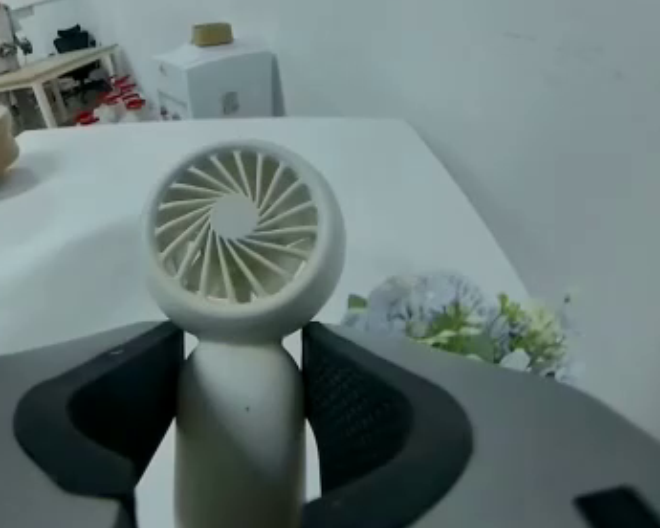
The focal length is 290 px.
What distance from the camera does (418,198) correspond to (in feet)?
1.223

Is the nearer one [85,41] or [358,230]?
[358,230]

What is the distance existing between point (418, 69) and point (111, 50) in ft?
8.557

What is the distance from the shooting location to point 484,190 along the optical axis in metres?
0.544

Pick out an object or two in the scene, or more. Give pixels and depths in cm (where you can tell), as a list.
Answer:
- small white hand fan [234, 232]: 9.4 cm
- flowers [460, 324]

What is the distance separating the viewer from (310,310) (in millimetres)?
104

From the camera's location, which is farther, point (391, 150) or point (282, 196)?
point (391, 150)

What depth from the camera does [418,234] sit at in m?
0.330

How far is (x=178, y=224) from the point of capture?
0.296 ft

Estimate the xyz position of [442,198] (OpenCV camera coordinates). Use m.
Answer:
(0.151, -0.080, 0.382)

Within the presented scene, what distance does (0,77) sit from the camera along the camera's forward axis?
99.6 centimetres

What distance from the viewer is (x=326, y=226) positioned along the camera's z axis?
0.099m

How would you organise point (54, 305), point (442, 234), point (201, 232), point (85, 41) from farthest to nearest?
point (85, 41) → point (442, 234) → point (54, 305) → point (201, 232)

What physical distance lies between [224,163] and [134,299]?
202 millimetres

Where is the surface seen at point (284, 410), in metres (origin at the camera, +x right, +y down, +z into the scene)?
(-0.014, 0.053, 0.104)

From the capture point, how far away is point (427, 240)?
0.325 metres

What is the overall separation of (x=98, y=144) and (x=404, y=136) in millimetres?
568

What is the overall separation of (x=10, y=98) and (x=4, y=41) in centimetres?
64.7
